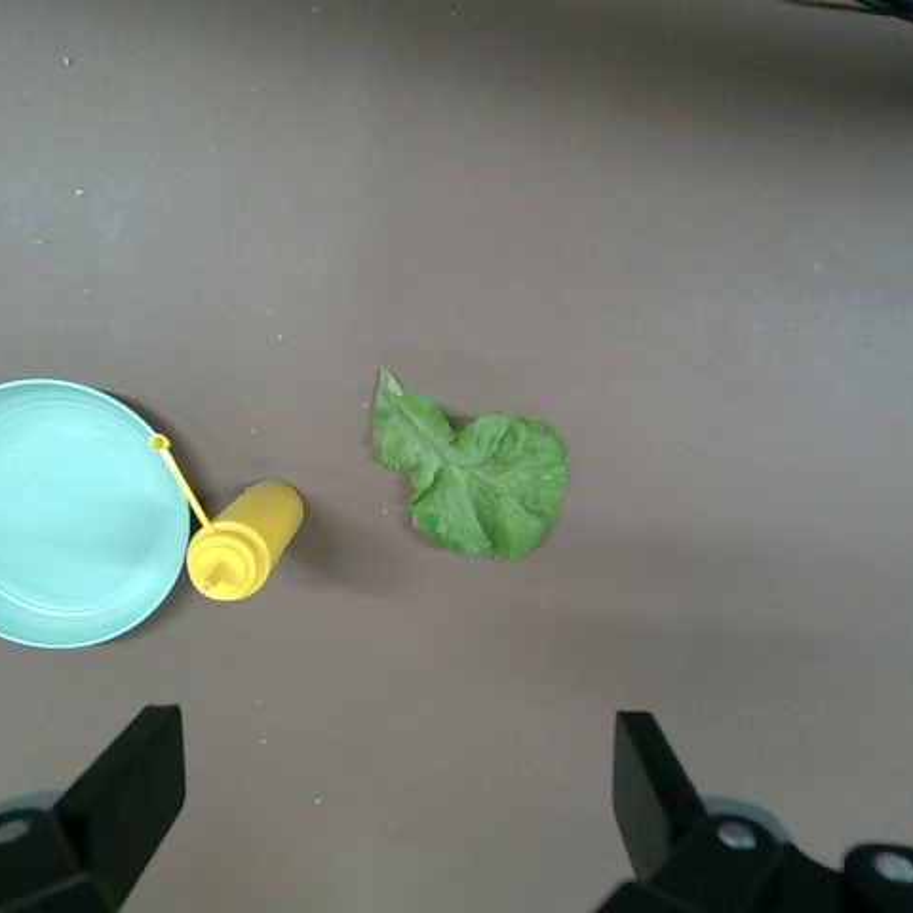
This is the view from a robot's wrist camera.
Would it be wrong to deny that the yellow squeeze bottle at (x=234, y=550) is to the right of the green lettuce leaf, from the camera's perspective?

No.

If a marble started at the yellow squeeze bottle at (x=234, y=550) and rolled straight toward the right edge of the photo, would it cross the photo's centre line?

Yes.

